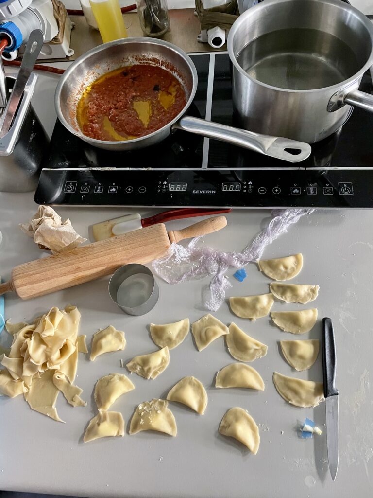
Comparing the real dimensions of the crumpled paper towel near [52, 231] and the metal utensil near [330, 394], the bigger is the metal utensil.
When the half-moon dumpling near [298, 390] is compared to the saucepan handle near [247, 139], the one with the greater longest dimension is the saucepan handle.
From the image, the width of the crumpled plastic wrap near [220, 260] is estimated at 87 mm.
Of the crumpled paper towel near [52, 231] and the metal utensil near [330, 394], the one with the larger depth is the crumpled paper towel.
Looking through the camera, the crumpled plastic wrap near [220, 260] is about 827 mm away.
From the metal utensil near [330, 394] to the crumpled paper towel near [52, 231] it is 459 mm.
